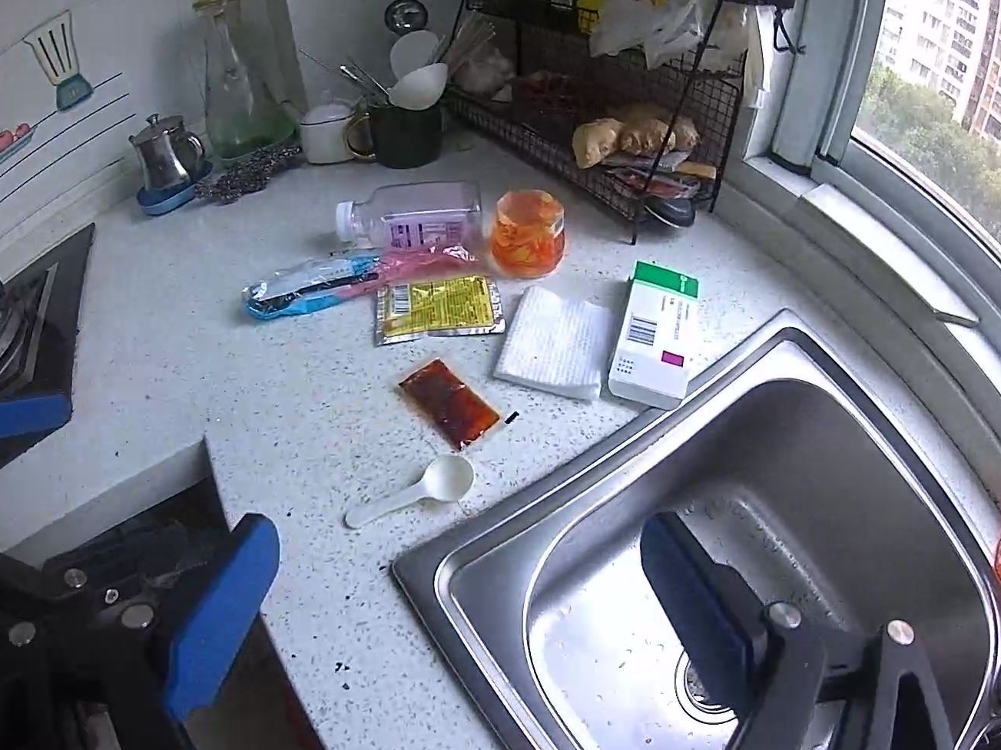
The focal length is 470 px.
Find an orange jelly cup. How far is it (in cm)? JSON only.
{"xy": [529, 232], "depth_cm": 35.9}
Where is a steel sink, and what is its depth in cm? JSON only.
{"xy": [766, 553], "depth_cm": 41.9}
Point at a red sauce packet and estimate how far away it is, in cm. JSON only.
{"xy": [451, 404], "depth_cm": 31.8}
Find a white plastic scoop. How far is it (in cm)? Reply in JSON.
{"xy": [412, 491], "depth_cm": 27.9}
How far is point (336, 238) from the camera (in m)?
0.44
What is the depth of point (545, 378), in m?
0.32
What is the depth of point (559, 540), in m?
0.26
